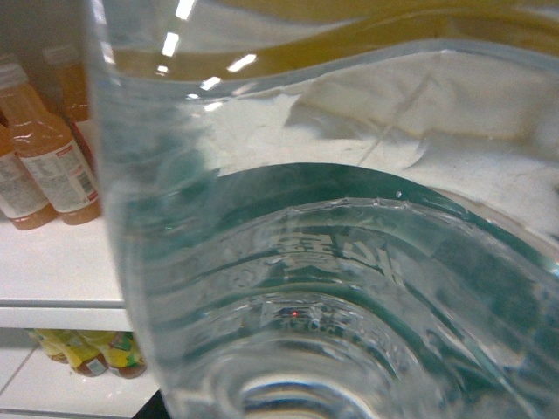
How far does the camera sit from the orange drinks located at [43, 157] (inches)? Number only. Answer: 15.9
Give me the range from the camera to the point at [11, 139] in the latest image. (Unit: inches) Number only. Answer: 15.9
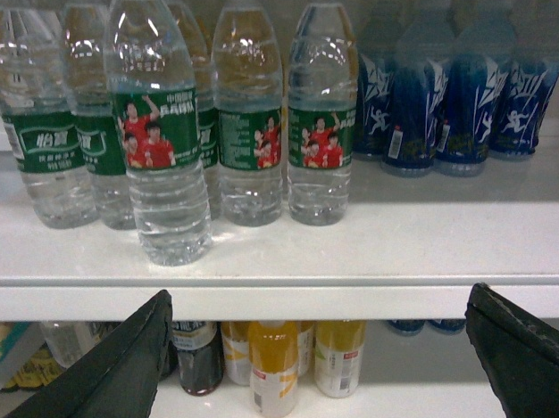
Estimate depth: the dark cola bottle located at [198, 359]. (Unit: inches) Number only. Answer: 18.7
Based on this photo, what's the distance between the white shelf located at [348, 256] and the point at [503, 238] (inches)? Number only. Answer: 6.3
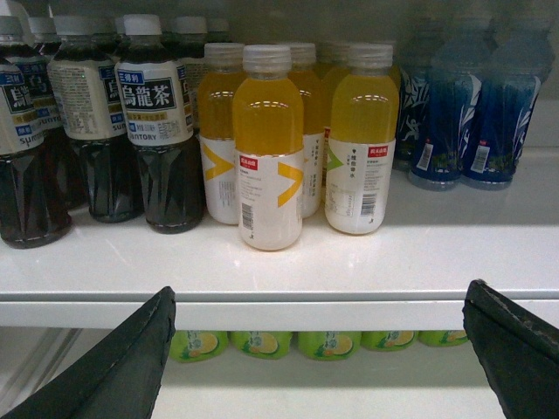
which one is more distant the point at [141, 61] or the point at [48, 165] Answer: point at [48, 165]
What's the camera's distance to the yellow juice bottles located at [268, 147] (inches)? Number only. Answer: 11.5
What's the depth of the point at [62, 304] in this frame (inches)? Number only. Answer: 11.8
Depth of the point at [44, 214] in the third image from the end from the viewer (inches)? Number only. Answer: 18.8
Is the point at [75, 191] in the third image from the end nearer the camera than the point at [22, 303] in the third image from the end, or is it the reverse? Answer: point at [22, 303] in the third image from the end
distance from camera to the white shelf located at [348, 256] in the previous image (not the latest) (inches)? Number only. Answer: 12.5
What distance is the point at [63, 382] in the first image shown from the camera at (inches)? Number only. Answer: 24.1
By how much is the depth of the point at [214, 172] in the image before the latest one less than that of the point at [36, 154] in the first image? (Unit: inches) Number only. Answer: 2.1
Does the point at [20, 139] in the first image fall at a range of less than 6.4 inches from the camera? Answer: no
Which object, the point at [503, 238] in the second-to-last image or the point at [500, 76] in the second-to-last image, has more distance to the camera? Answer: point at [500, 76] in the second-to-last image
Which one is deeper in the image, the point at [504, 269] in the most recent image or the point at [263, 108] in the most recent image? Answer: point at [504, 269] in the most recent image
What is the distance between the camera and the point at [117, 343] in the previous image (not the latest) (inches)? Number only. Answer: 3.0
